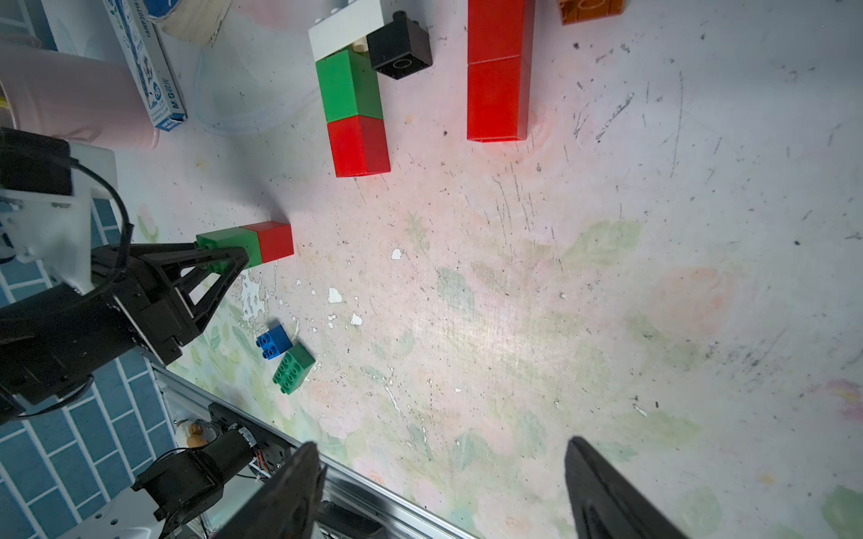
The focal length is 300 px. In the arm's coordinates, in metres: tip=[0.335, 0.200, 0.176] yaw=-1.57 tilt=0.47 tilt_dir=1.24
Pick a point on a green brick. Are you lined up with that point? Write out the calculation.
Green brick: pixel (346, 73)
Where the gripper would land: (531, 284)
Error right in the image ≈ -0.138 m
Error up in the image ≈ 0.141 m
Image right, in the arm's axes = (cos(yaw), sin(yaw)) = (cos(-1.57), sin(-1.57)) = (0.001, -1.000)
Image up, in the arm's axes = (-sin(yaw), cos(yaw)) = (1.000, 0.001)
Move = error right × image right + error up × image up = -0.138 × (0.001, -1.000) + 0.141 × (1.000, 0.001) = (0.141, 0.138) m
New position = tip + move = (0.335, 0.200) + (0.141, 0.138) = (0.476, 0.338) m
Length of the move = √(0.141² + 0.138²) = 0.197 m
Lined up (within 0.02 m)? 0.197 ≥ 0.02, so no
